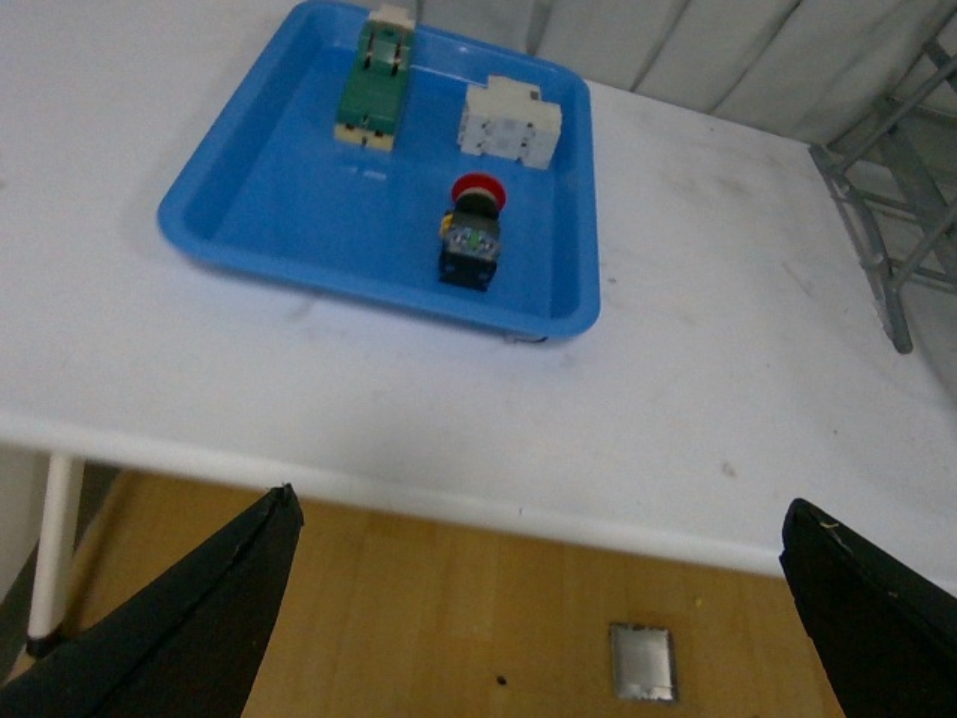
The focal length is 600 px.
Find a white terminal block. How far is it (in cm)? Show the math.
Position in the image: (506, 123)
Endpoints: (464, 110), (559, 131)
Apparent span = sqrt((559 - 464)^2 + (131 - 110)^2) = 97 px
Actual span: about 7.4 cm
Distance from the camera = focal length * actual span / apparent span = 600 * 7.4 / 97 = 45.8 cm
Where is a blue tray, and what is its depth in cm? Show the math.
Position in the image: (274, 201)
Endpoints: (217, 121), (594, 207)
Apparent span = sqrt((594 - 217)^2 + (207 - 121)^2) = 387 px
Actual span: about 25.5 cm
Distance from the camera = focal length * actual span / apparent span = 600 * 25.5 / 387 = 39.5 cm
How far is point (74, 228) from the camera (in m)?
0.346
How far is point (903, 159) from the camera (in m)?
0.517
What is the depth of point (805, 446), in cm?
38.0
